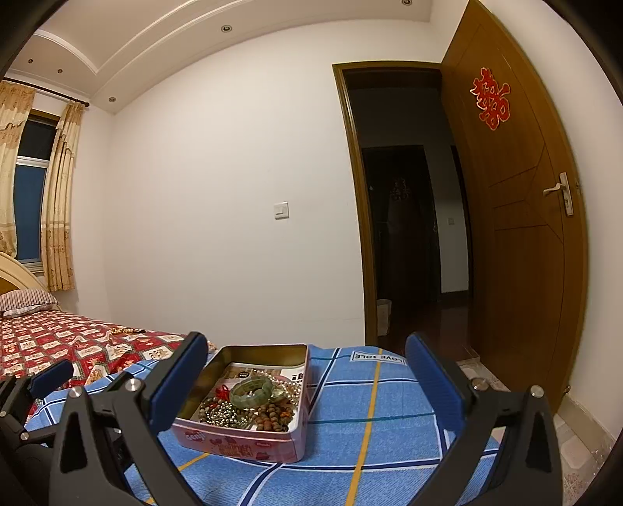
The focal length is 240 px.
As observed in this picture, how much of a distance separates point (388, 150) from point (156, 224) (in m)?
2.693

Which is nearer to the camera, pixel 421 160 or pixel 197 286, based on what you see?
pixel 197 286

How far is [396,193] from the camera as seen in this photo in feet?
8.713

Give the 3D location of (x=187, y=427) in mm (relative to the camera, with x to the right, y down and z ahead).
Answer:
(-117, 160, 176)

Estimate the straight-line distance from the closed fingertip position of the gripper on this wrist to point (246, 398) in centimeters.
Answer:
16.1

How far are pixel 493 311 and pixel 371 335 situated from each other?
0.775 meters

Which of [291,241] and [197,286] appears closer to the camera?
[291,241]

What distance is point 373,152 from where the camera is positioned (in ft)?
8.736

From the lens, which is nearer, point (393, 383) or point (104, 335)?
point (393, 383)

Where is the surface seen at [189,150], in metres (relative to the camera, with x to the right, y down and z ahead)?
(-0.832, -0.836, 1.432)

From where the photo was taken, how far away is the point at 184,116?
1.422 metres

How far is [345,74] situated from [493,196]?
3.990 ft

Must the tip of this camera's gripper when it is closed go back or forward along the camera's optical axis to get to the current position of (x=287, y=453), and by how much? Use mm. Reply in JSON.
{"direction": "forward", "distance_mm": 39}

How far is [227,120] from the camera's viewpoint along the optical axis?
1361 millimetres

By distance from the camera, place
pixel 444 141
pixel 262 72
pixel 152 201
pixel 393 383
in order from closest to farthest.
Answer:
pixel 393 383
pixel 262 72
pixel 152 201
pixel 444 141

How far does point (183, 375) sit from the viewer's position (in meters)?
0.079

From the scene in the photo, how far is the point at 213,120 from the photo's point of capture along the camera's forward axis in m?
1.380

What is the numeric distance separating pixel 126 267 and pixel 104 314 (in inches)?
24.05

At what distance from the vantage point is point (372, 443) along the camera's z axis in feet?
0.586

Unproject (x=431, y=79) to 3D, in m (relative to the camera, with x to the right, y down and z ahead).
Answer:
(0.939, -1.378, 1.161)

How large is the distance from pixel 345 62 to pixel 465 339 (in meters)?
2.268

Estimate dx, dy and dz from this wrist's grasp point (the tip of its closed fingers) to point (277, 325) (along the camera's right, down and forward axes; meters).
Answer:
(-0.164, 0.326, 1.275)

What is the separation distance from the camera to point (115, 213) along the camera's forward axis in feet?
5.292

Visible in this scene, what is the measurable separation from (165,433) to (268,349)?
214 mm

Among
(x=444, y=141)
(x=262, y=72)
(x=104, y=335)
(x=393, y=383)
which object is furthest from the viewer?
(x=444, y=141)

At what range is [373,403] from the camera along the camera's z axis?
24.3cm

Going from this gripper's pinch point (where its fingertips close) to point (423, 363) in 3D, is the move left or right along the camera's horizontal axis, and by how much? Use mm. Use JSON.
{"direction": "right", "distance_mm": 49}
